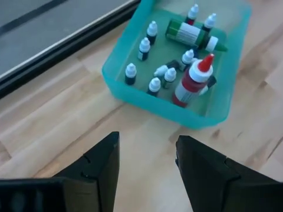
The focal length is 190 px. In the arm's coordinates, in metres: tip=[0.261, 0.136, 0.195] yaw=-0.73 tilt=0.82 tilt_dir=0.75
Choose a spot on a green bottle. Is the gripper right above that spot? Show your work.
Green bottle: at (190, 34)
Going straight down, the gripper lands at: (127, 179)
Offset right in the picture ≈ 0.109 m
Offset up in the picture ≈ 0.246 m
Picture right, in the arm's axes = (cos(yaw), sin(yaw)) = (cos(-0.73), sin(-0.73)) = (0.745, -0.667)
Picture up, in the arm's axes = (-sin(yaw), cos(yaw)) = (0.667, 0.745)
Move = offset right · picture right + offset up · picture up = 0.109 · (0.745, -0.667) + 0.246 · (0.667, 0.745) = (0.245, 0.111) m
Goal = tip + move = (0.261, 0.136) + (0.245, 0.111) = (0.506, 0.247) m
Distance to move = √(0.245² + 0.111²) = 0.269 m
Lined up (within 0.02 m)? 0.269 ≥ 0.02, so no
